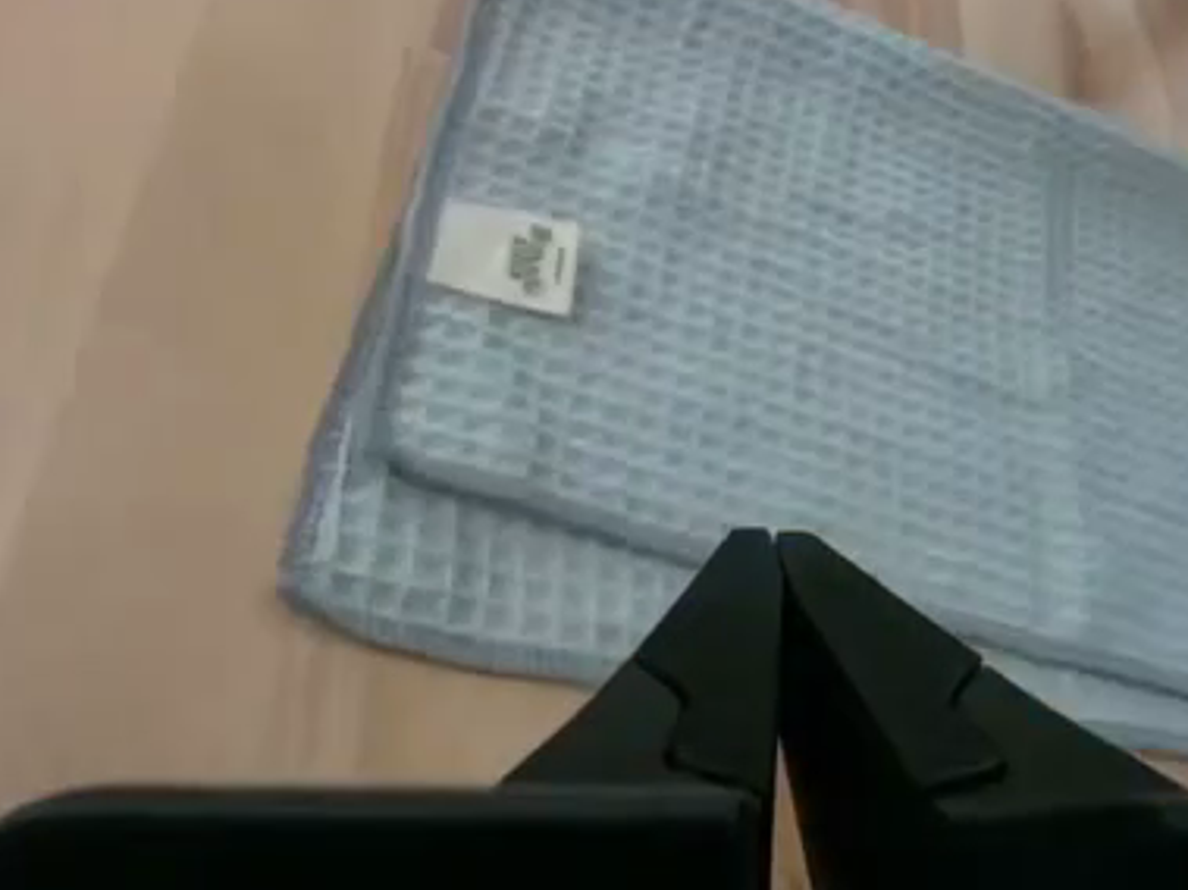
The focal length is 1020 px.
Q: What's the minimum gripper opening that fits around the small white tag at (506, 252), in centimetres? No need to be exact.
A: The small white tag at (506, 252): about 3 centimetres.
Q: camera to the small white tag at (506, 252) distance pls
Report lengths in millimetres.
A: 233 millimetres, roughly.
